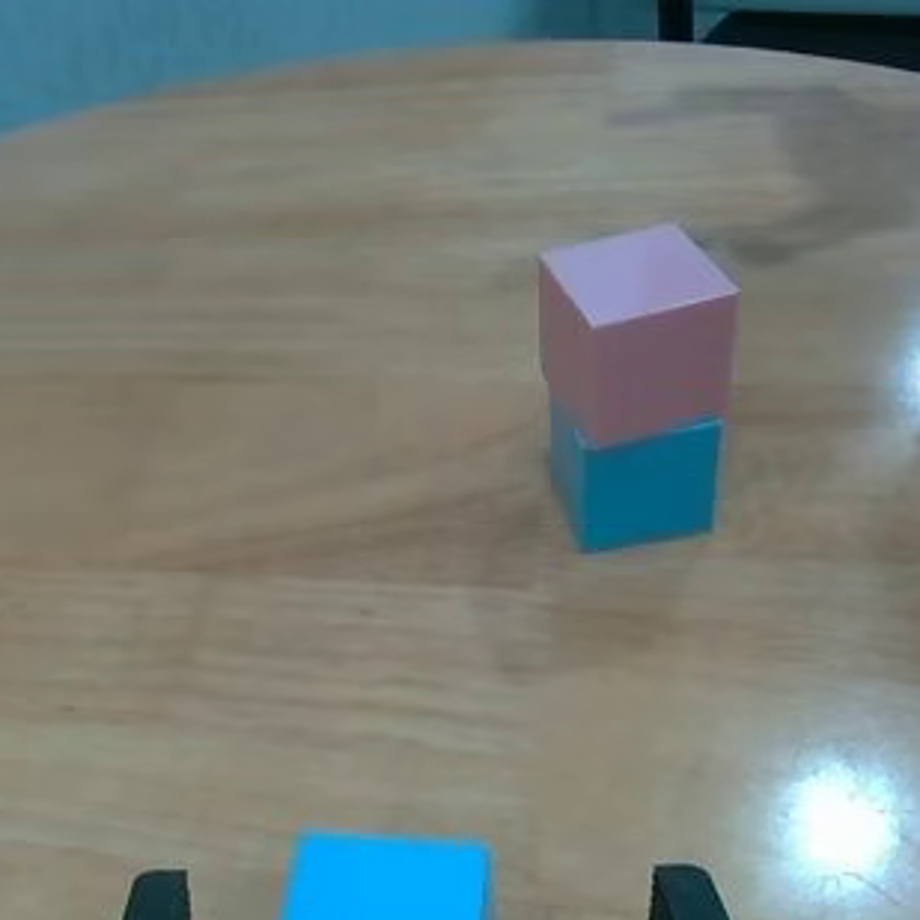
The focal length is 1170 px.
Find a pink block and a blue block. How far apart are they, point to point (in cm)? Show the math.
Pink block: at (635, 305), depth ≈ 22.3 cm
Blue block: at (647, 489), depth ≈ 25.0 cm
Gap in the image plane ≈ 3.4 cm
Depth gap = 25.0 - 22.3 = 2.7 cm
Distance = sqrt(gap in the image plane^2 + depth gap^2) = sqrt(3.4^2 + 2.7^2) = 4.3 cm
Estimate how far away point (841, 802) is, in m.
0.208
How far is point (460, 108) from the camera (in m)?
0.433
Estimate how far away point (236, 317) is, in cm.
35.2
